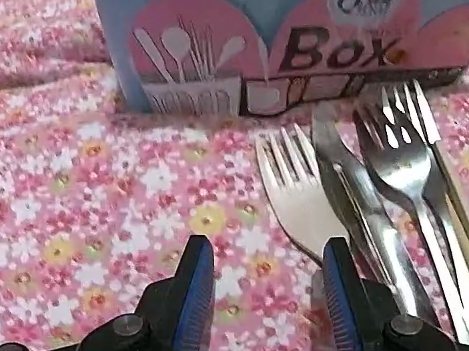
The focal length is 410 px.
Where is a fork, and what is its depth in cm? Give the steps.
Position in the image: (287, 159)
Edge pixels: (271, 207), (322, 186)
Apparent span = √((322 - 271)² + (207 - 186)²) = 55 px
True span ≈ 2.2 cm
Depth = focal length × true span / apparent span = 410 × 2.2 / 55 = 16.4 cm
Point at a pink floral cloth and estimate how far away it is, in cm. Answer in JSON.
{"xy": [9, 204], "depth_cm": 14.9}
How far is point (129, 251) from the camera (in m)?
0.142
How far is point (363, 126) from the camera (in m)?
0.182
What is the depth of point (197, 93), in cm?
17.5
